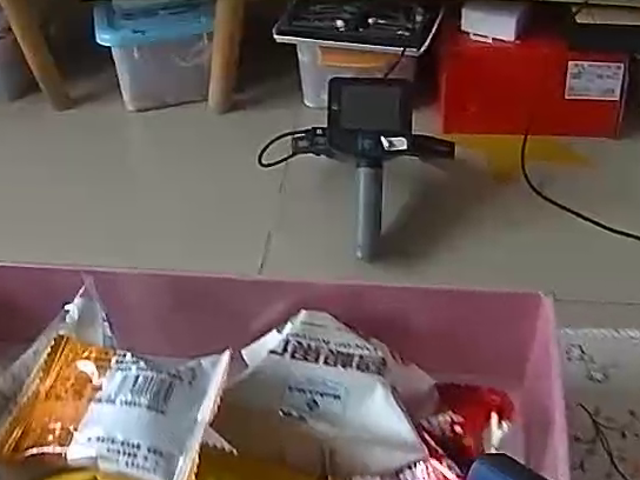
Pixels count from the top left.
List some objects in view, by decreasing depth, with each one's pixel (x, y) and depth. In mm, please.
- red box: [534, 84], 979 mm
- white snack bag: [319, 397], 274 mm
- red snack packet: [467, 421], 270 mm

